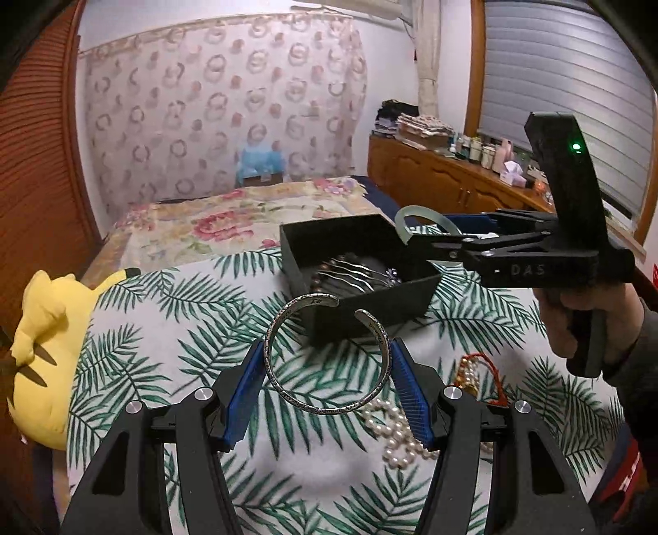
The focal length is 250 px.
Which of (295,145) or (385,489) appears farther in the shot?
(295,145)

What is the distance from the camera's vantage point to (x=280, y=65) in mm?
1393

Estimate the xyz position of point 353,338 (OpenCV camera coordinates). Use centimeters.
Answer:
(2.4, 5.4, 23.4)

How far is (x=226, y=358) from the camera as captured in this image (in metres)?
0.207

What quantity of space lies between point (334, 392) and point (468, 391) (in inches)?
4.62

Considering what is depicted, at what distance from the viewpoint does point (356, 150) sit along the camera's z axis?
207.9 centimetres

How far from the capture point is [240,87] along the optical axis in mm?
1407

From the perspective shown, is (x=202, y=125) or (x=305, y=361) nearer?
(x=305, y=361)

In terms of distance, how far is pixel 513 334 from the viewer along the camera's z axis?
23.7cm

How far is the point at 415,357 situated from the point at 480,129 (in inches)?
81.01

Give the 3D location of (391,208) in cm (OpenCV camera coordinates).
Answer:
(32.1, -36.6, 122.7)

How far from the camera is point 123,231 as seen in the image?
881mm

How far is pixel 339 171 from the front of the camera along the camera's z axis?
2.097m

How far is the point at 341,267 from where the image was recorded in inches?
11.66

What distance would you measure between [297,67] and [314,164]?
876 millimetres

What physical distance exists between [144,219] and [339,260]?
1179 mm

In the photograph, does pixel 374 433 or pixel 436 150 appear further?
pixel 436 150
